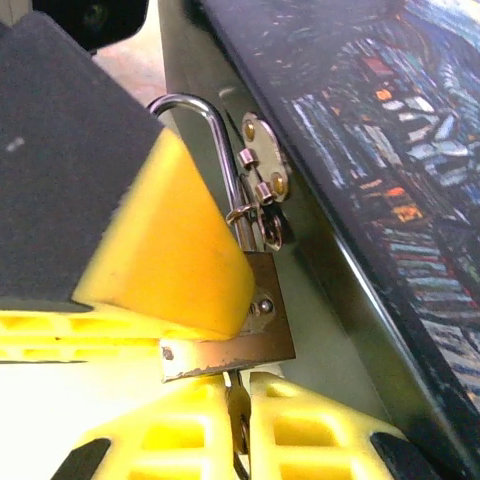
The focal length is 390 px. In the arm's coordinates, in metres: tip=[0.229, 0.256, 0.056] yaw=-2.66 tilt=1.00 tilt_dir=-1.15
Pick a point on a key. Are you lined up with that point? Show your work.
Key: at (234, 383)
Going straight down, the gripper lands at: (240, 393)
Offset right in the image ≈ -0.002 m
Offset up in the image ≈ 0.001 m
Image right, in the arm's axes = (cos(yaw), sin(yaw)) = (cos(-2.66), sin(-2.66)) = (-0.886, -0.463)
Image up, in the arm's axes = (-sin(yaw), cos(yaw)) = (0.463, -0.886)
Move = offset right · image right + offset up · image up = -0.002 · (-0.886, -0.463) + 0.001 · (0.463, -0.886) = (0.002, 0.000) m
Target = tip + move = (0.229, 0.256) + (0.002, 0.000) = (0.231, 0.256) m
Distance to move = √(0.002² + 0.000²) = 0.002 m
Lined up (within 0.02 m)? 0.002 < 0.02, so yes
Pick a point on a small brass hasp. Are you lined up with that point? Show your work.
Small brass hasp: at (266, 169)
Going straight down, the gripper lands at: (240, 393)
Offset right in the image ≈ 0.005 m
Offset up in the image ≈ 0.045 m
Image right, in the arm's axes = (cos(yaw), sin(yaw)) = (cos(-2.66), sin(-2.66)) = (-0.886, -0.463)
Image up, in the arm's axes = (-sin(yaw), cos(yaw)) = (0.463, -0.886)
Move = offset right · image right + offset up · image up = 0.005 · (-0.886, -0.463) + 0.045 · (0.463, -0.886) = (0.016, -0.042) m
Target = tip + move = (0.229, 0.256) + (0.016, -0.042) = (0.245, 0.214) m
Distance to move = √(0.016² + (-0.042)²) = 0.045 m
Lined up (within 0.02 m)? 0.045 ≥ 0.02, so no
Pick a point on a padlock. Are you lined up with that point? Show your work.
Padlock: at (276, 334)
Going straight down, the gripper lands at: (240, 393)
Offset right in the image ≈ 0.007 m
Offset up in the image ≈ 0.010 m
Image right, in the arm's axes = (cos(yaw), sin(yaw)) = (cos(-2.66), sin(-2.66)) = (-0.886, -0.463)
Image up, in the arm's axes = (-sin(yaw), cos(yaw)) = (0.463, -0.886)
Move = offset right · image right + offset up · image up = 0.007 · (-0.886, -0.463) + 0.010 · (0.463, -0.886) = (-0.002, -0.012) m
Target = tip + move = (0.229, 0.256) + (-0.002, -0.012) = (0.227, 0.244) m
Distance to move = √((-0.002)² + (-0.012)²) = 0.012 m
Lined up (within 0.02 m)? 0.012 < 0.02, so yes
